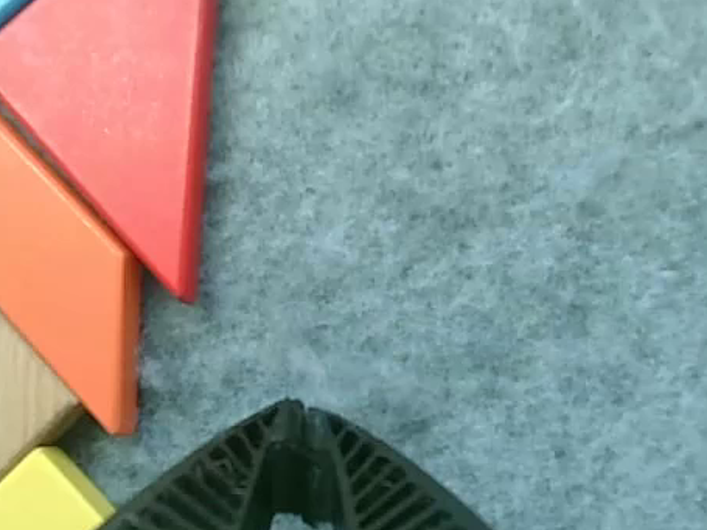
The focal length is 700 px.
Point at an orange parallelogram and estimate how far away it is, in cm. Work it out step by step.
Position in the image: (53, 260)
Opposite edges: (0, 308), (99, 219)
Size in the image = √((99 − 0)² + (308 − 219)²) = 133 px
Actual size ≈ 2.5 cm
Depth = focal length × actual size ÷ size in the image = 700 × 2.5 ÷ 133 = 13.2 cm
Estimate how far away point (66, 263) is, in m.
0.13
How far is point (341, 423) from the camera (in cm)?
11.9
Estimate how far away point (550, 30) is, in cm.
14.8
